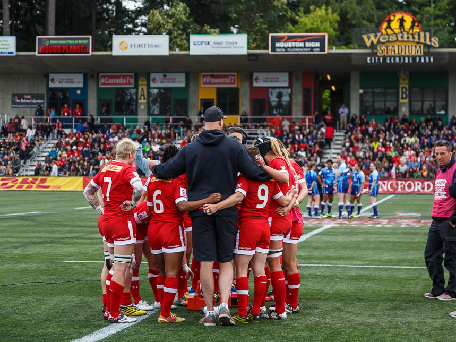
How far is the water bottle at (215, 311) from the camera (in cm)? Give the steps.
Edge pixels: (200, 310), (219, 310)
Actual size ≈ 19.8 cm
Apparent size = 219 − 200 = 19 px
Focal length ≈ 550 px
Distance from the camera = focal length × actual size ÷ apparent size = 550 × 19.8 ÷ 19 = 573.2 cm
